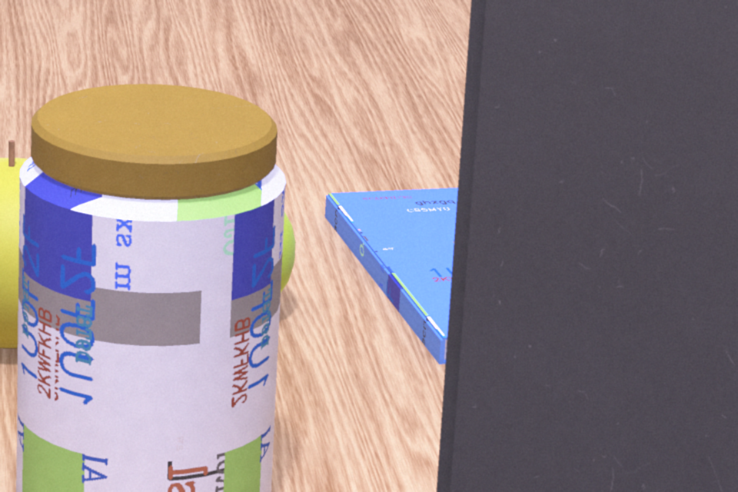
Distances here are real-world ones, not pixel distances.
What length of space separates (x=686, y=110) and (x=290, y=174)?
0.741 metres

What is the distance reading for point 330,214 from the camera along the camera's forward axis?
1217 millimetres

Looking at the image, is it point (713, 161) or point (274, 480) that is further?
point (274, 480)

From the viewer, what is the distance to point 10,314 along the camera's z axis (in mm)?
1029

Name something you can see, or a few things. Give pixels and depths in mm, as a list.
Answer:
- jar (148,293): 865 mm

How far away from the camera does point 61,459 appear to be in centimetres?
89.4

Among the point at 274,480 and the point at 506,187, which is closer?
the point at 506,187

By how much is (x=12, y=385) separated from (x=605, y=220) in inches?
20.08

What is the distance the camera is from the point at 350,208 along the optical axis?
1.204 metres

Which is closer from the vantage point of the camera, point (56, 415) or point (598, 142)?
point (598, 142)

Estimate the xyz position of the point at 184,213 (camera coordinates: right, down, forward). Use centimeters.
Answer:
(-5.9, -1.0, 85.9)

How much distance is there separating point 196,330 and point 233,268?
23 millimetres

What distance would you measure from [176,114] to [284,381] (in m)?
0.182

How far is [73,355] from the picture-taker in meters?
0.878

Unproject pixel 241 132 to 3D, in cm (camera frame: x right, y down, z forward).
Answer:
(-4.2, -3.7, 88.2)

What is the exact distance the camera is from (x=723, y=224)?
55.3cm

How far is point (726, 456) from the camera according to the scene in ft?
1.870

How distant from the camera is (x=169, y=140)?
2.855ft
